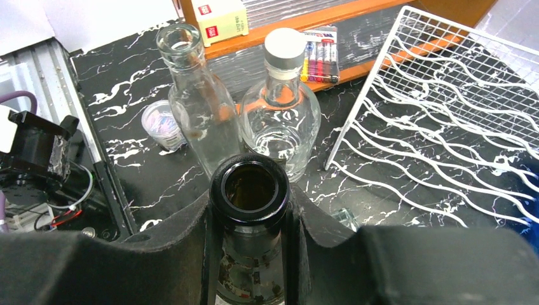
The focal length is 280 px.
<question>Can I get the width of the silver cap (millimeters)? Number only.</question>
<answer>32</answer>
<question>Please determine how far apart the silver cap near column 285, row 42 and the bottle near column 279, row 108 are. Measure in millimeters. Number only.</question>
<answer>67</answer>
<question>The bottle near column 279, row 108 — depth (millimeters)? Number only.</question>
<answer>266</answer>
